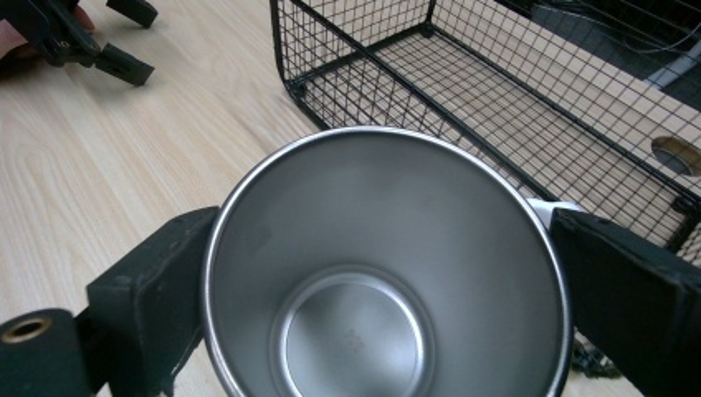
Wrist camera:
| the spot at (109, 172) camera distance (inches) | 11 |
| estimated depth of the spot at (473, 126) (inches) | 13 |
| the spot at (372, 76) vs the spot at (665, 66) closest | spot at (372, 76) |
